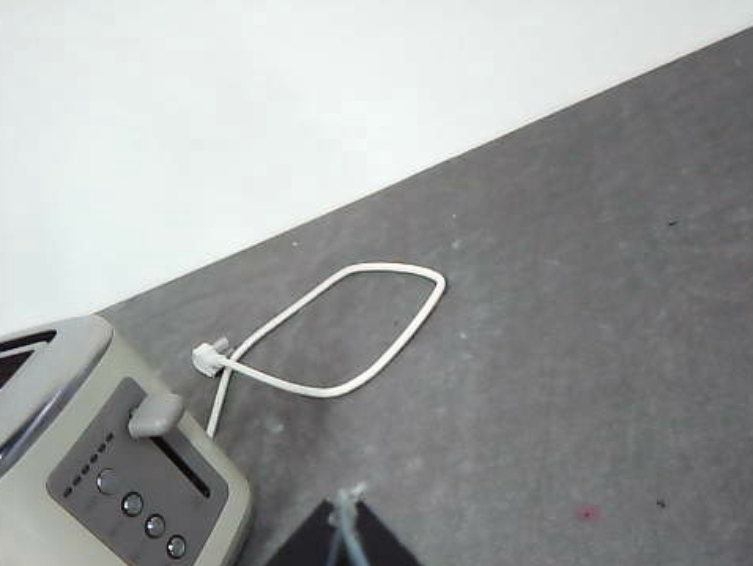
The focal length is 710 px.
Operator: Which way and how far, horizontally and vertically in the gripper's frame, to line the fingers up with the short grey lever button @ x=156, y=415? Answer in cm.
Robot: Go 10.7 cm to the left and 8.8 cm down.
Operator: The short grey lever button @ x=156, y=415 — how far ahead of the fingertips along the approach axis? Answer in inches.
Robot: 9.4 in along the approach axis.
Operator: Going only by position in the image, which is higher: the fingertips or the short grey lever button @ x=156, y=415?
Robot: In the image, the short grey lever button @ x=156, y=415 appears higher than the fingertips.
